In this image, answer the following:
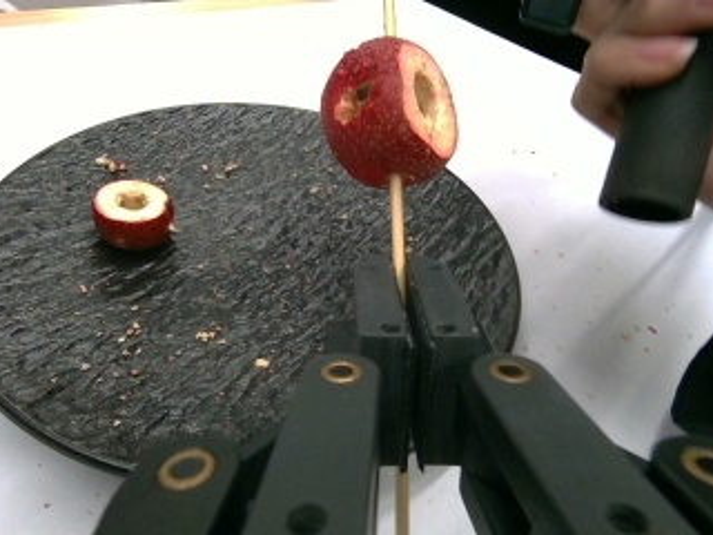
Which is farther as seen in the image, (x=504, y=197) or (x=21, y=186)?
(x=504, y=197)

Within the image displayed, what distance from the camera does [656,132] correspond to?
0.13 m

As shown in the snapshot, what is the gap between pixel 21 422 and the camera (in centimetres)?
12.2

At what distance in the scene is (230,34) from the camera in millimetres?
398

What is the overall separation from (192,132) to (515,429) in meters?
0.23

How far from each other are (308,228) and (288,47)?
0.801 ft

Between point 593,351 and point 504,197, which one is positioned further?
point 504,197

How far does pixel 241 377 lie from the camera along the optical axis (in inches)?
6.08

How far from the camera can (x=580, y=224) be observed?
0.903 ft

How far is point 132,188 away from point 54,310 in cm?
5.8

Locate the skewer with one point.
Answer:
[395,228]

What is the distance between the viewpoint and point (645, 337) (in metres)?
0.22

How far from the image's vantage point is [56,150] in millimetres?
207

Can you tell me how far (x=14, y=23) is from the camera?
1.181 feet

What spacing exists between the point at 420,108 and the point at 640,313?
0.635ft

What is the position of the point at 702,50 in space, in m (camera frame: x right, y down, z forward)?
(0.091, -0.057, 0.128)

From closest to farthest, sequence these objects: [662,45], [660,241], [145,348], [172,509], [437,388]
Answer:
[172,509]
[437,388]
[662,45]
[145,348]
[660,241]

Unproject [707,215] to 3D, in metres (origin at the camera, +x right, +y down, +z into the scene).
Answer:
(0.219, -0.033, 0.304)
